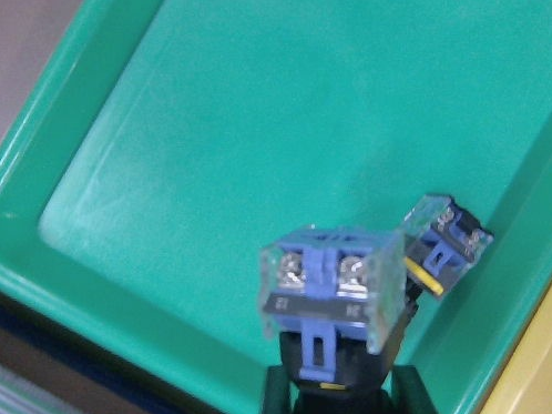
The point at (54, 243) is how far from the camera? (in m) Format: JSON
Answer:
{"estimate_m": 0.258}
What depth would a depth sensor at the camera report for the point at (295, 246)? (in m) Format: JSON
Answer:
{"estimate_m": 0.138}
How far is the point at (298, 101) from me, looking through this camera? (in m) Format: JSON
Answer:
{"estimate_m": 0.258}
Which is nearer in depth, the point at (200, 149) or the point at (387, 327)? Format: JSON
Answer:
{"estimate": "point at (387, 327)"}
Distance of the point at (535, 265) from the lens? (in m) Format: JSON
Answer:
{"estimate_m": 0.244}
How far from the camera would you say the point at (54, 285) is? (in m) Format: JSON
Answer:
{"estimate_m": 0.241}
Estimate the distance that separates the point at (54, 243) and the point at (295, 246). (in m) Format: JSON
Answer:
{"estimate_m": 0.165}
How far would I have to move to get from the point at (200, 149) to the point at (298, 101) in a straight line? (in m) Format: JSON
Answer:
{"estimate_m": 0.054}
